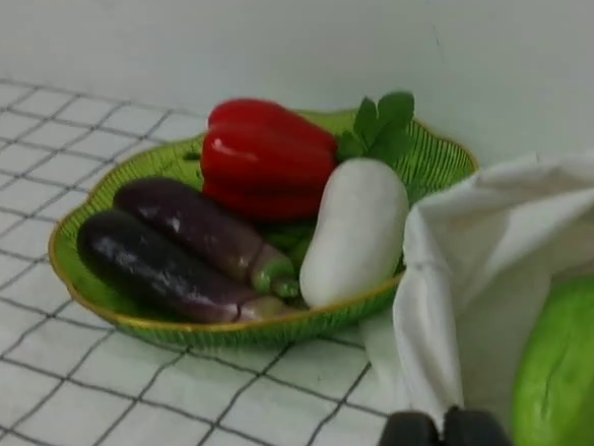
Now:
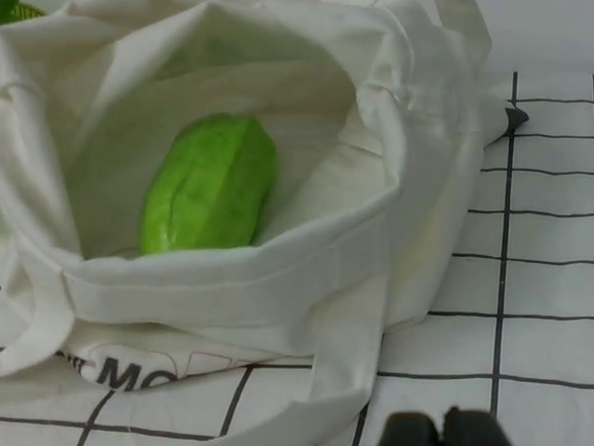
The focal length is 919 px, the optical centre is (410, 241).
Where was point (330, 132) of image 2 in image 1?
out of view
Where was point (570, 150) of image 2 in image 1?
out of view
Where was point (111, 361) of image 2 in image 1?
out of view
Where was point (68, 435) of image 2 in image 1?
out of view
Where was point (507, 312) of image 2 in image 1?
out of view
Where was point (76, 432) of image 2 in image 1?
out of view
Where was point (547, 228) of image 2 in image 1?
out of view
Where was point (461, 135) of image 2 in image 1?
out of view
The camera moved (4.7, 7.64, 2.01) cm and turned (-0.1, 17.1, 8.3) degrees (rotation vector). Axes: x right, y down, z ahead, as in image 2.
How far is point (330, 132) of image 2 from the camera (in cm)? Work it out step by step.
In image 1: out of view, so can't triangulate
Depth ≈ 50.0 cm
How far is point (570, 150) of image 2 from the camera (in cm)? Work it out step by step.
In image 1: out of view, so can't triangulate
Depth ≈ 50.5 cm
